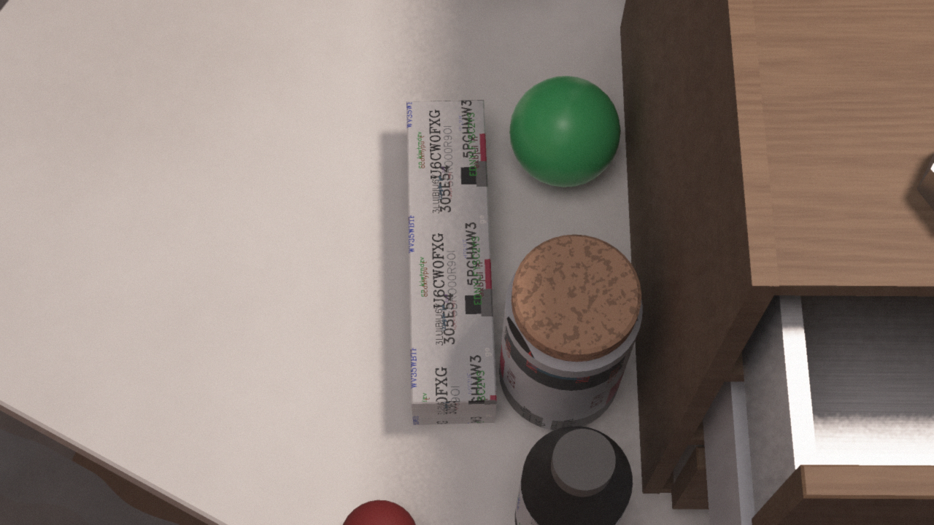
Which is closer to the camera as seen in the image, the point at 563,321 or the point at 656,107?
the point at 563,321

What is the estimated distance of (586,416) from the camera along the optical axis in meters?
0.769

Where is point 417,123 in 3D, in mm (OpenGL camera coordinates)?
(-29, 83, -821)

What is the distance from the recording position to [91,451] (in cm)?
78.4

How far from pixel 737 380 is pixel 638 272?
215 millimetres

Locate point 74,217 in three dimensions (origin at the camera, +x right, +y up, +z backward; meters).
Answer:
(-0.239, 0.027, -0.841)

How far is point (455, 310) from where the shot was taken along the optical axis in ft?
2.542

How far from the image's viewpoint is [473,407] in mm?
763

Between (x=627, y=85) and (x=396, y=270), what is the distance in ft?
0.607

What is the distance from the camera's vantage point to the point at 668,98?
0.691 metres

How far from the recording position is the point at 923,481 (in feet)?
1.563

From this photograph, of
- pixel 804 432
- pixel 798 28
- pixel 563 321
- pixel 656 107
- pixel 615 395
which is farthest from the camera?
pixel 615 395

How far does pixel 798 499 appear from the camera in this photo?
1.579 ft

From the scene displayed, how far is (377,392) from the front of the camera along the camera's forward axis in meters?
0.799

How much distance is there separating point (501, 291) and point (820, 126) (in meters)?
0.334

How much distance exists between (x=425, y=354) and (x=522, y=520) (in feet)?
0.351

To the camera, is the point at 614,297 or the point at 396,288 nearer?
the point at 614,297
